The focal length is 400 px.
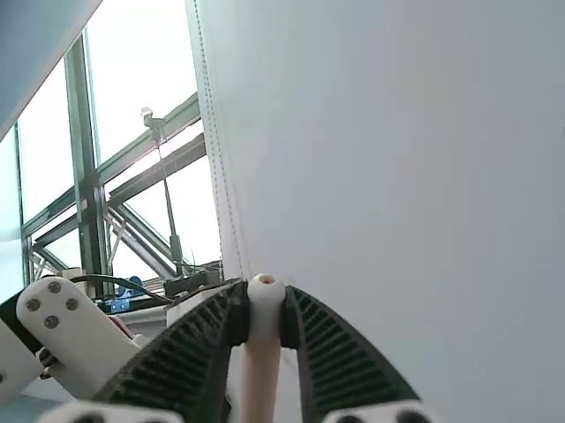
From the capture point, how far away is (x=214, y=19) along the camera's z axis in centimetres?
91.1

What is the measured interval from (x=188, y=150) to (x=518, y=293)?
45.18 inches

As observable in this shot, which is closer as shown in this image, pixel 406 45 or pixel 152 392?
pixel 152 392

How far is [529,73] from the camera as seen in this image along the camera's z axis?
0.48 meters

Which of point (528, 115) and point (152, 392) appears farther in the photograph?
point (528, 115)

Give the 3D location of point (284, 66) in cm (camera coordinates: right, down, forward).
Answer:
(-1.1, -27.4, 75.0)

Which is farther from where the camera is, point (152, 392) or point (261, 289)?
point (261, 289)

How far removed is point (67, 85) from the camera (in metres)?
1.86

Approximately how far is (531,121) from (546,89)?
0.04 metres

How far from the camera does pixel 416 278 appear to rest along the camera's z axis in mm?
566

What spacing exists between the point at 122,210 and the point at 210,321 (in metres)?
1.82

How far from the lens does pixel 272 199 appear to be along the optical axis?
77.4 cm

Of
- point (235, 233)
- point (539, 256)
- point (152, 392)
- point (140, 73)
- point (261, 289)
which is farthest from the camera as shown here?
point (140, 73)

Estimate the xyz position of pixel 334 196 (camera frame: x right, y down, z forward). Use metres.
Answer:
(0.073, -0.025, 0.666)

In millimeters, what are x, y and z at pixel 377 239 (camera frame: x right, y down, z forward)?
(133, 42, 609)

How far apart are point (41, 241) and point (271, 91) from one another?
85.77 inches

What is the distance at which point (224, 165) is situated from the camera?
888 millimetres

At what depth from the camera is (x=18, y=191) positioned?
8.297 ft

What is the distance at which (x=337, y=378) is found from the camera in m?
0.09

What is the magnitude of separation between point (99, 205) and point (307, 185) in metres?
1.45

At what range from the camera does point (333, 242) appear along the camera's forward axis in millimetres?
667

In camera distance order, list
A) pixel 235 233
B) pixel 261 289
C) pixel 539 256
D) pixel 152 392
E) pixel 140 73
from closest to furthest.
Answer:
pixel 152 392 < pixel 261 289 < pixel 539 256 < pixel 235 233 < pixel 140 73

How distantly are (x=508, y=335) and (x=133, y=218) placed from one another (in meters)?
1.56
